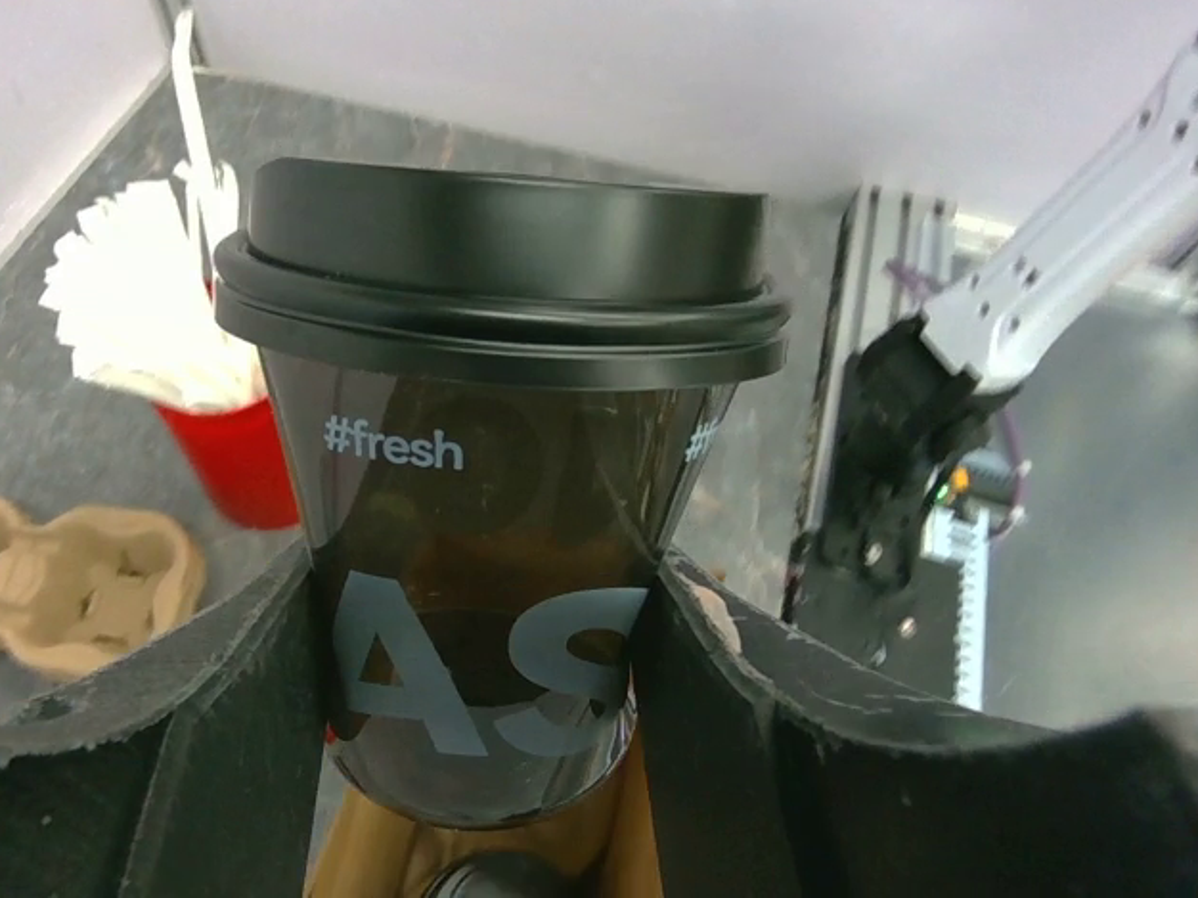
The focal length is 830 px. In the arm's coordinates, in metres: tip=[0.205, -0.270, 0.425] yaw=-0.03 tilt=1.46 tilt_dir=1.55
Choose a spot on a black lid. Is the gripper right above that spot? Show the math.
Black lid: at (465, 276)
Where the gripper would land: (482, 544)
Error right in the picture ≈ 0.000 m
Error up in the picture ≈ -0.001 m
Picture right, in the arm's axes = (cos(yaw), sin(yaw)) = (cos(-0.03), sin(-0.03)) = (1.000, -0.030)
Picture up, in the arm's axes = (-sin(yaw), cos(yaw)) = (0.030, 1.000)
Move = error right · picture right + error up · picture up = 0.000 · (1.000, -0.030) + (-0.001) · (0.030, 1.000) = (0.000, -0.001) m
Goal = tip + move = (0.205, -0.270) + (0.000, -0.001) = (0.205, -0.271) m
Length of the move = √(0.000² + (-0.001)²) = 0.001 m
Lined up (within 0.02 m)? 0.001 < 0.02, so yes
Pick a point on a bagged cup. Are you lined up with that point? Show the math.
Bagged cup: at (511, 328)
Where the gripper would land: (482, 544)
Error right in the picture ≈ 0.005 m
Error up in the picture ≈ -0.007 m (measured parallel to the ground, though from here the point appears above the landing spot)
Picture right, in the arm's axes = (cos(yaw), sin(yaw)) = (cos(-0.03), sin(-0.03)) = (1.000, -0.030)
Picture up, in the arm's axes = (-sin(yaw), cos(yaw)) = (0.030, 1.000)
Move = error right · picture right + error up · picture up = 0.005 · (1.000, -0.030) + (-0.007) · (0.030, 1.000) = (0.005, -0.007) m
Goal = tip + move = (0.205, -0.270) + (0.005, -0.007) = (0.210, -0.277) m
Length of the move = √(0.005² + (-0.007)²) = 0.009 m
Lined up (within 0.02 m)? 0.009 < 0.02, so yes
